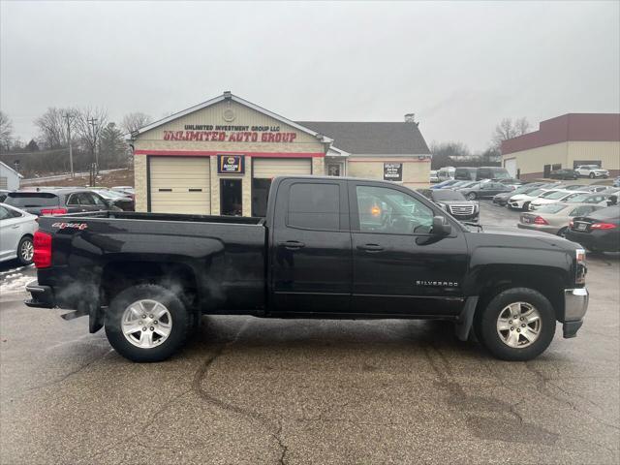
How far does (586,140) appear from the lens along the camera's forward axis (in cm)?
4903

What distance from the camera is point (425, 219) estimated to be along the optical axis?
4641 millimetres

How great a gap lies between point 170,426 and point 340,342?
2365 millimetres

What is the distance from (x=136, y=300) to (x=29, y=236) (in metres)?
7.58

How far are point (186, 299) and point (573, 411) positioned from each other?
12.0 ft

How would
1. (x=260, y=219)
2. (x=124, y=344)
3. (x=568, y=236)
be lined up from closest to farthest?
(x=124, y=344) < (x=260, y=219) < (x=568, y=236)

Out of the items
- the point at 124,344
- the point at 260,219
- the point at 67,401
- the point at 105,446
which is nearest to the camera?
the point at 105,446

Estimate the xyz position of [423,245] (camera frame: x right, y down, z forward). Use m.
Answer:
(1.16, 0.13, 4.52)

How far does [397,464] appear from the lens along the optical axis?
9.57 feet

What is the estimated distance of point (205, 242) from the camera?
4.42m

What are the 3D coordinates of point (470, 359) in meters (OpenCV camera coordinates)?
(1.71, 1.36, 4.75)

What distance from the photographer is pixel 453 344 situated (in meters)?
5.26

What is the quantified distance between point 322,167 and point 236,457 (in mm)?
19272

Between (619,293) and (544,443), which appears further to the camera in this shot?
(619,293)

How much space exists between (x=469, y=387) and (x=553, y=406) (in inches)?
26.7

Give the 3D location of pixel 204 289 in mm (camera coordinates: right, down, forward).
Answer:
(-1066, 575, 4504)

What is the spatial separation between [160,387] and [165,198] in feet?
60.1

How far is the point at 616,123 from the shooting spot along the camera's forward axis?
1906 inches

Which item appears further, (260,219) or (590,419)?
(260,219)

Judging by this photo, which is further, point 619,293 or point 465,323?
point 619,293

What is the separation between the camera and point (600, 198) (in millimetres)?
21359

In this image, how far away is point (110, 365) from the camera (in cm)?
451

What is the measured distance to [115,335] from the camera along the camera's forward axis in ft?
14.6
